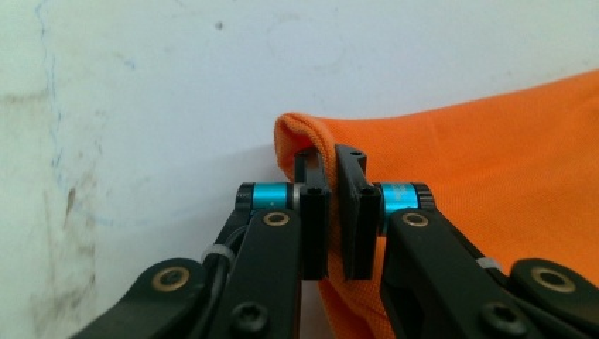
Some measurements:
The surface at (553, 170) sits 6 inches from the camera.
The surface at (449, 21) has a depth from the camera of 9 inches.
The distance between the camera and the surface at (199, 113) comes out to 6 inches.
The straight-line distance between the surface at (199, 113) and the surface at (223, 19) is 3 inches.
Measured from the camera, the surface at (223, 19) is 8 inches away.
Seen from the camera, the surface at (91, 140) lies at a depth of 5 inches.
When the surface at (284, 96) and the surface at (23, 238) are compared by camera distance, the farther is the surface at (284, 96).
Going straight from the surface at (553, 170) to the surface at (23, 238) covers 9 inches.
